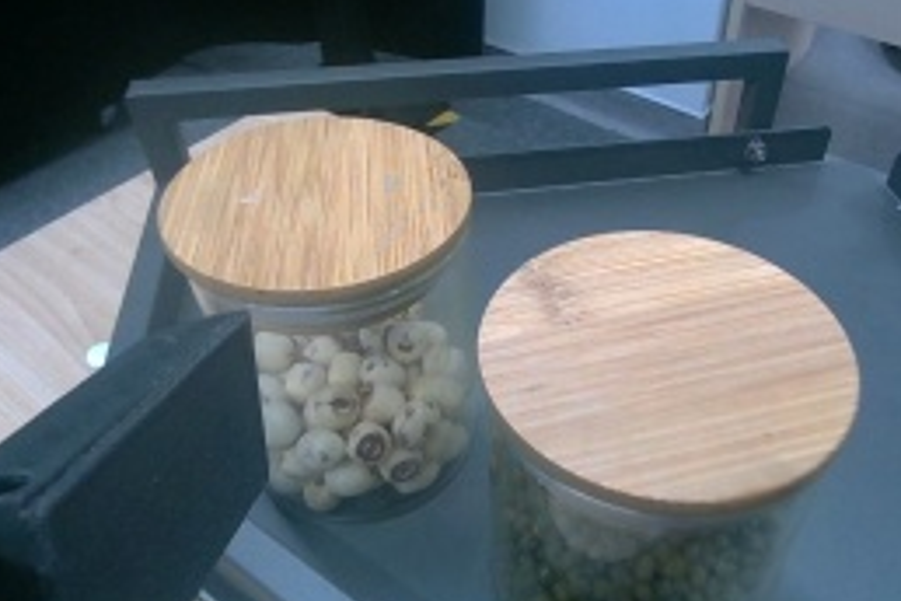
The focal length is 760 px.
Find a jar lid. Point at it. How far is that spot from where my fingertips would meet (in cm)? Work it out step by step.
Where the fingertips would meet: pixel (610, 331), depth ≈ 11.2 cm
Jar lid: pixel (672, 379), depth ≈ 11.8 cm
Ahead = object depth - fingertip depth = 11.8 - 11.2 = 0.6 cm
Right of the fingertips ≈ 1.0 cm
Down from the fingertips ≈ 0.8 cm
Straight-line distance = √(ahead² + right² + down²) = √(0.6² + 1.0² + 0.8²) = 1.4 cm
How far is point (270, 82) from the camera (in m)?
0.26
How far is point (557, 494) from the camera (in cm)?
11.5
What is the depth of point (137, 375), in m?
0.07
